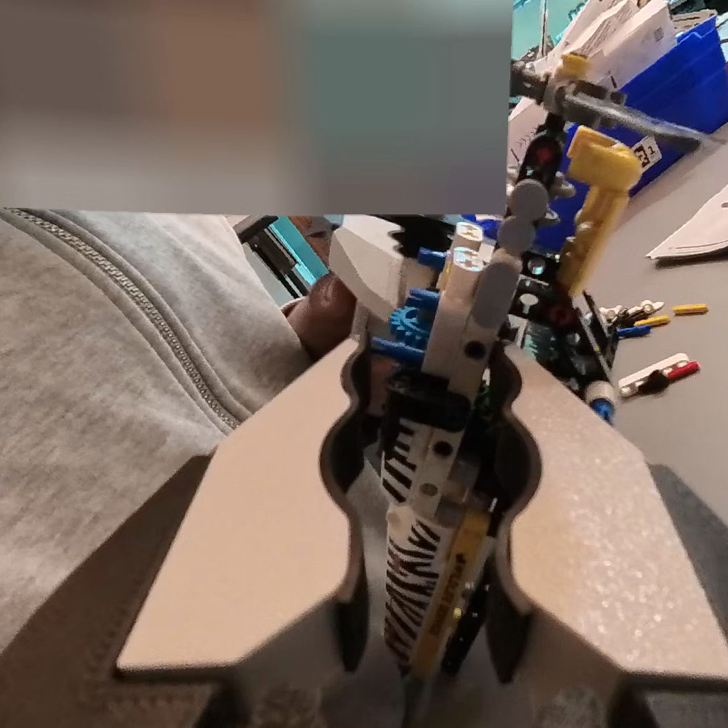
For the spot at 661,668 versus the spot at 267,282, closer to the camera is the spot at 661,668.
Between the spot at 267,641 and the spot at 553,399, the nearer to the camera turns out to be the spot at 267,641.
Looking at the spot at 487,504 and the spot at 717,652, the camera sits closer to the spot at 717,652.
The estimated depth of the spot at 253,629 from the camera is 6.7cm.
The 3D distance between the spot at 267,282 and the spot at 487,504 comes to 258.5cm.
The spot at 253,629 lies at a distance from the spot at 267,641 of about 0.3cm.
